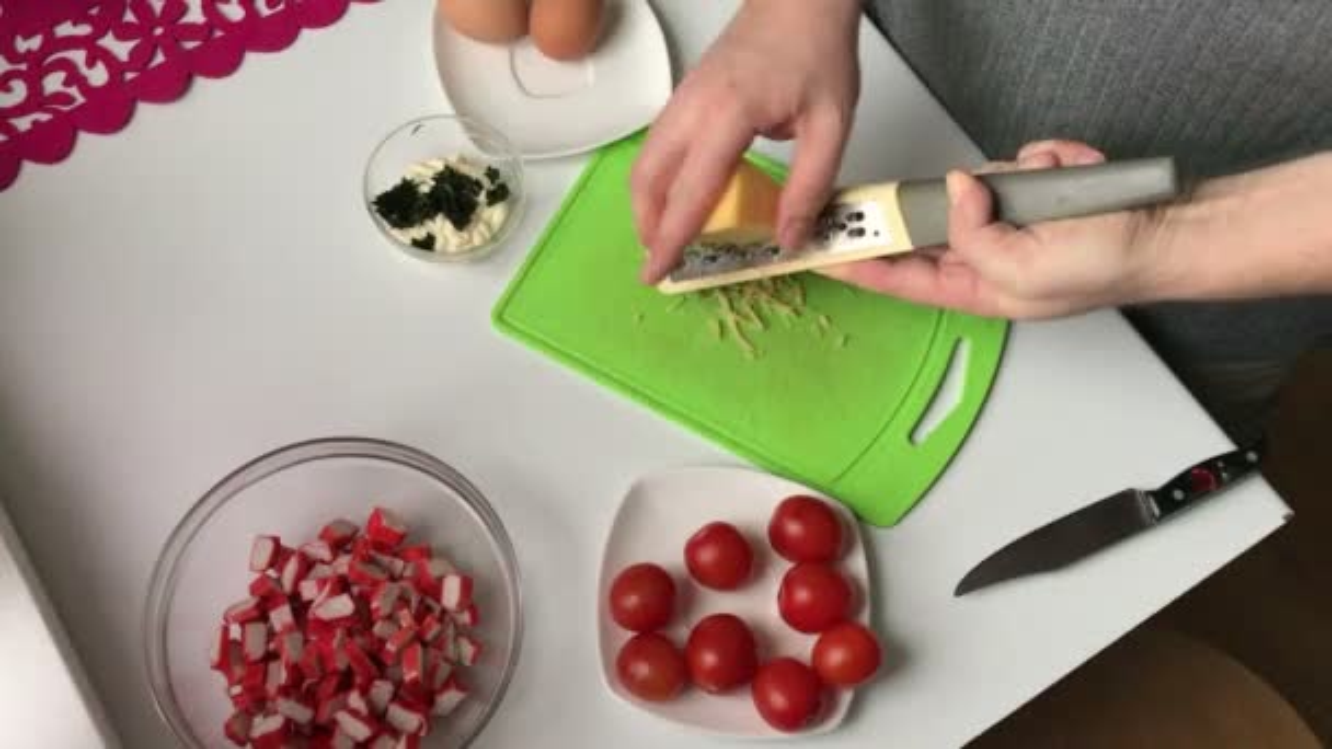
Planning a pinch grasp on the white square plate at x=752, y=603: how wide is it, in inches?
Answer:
around 6.0 in
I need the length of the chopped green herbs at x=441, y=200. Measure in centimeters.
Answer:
around 7.1 cm
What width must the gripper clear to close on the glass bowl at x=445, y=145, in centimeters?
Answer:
around 8.9 cm
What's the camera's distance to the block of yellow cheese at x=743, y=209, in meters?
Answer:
around 0.971 m
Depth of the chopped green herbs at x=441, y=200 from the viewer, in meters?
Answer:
around 1.034 m
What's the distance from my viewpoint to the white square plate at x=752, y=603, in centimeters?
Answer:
around 99.1 cm
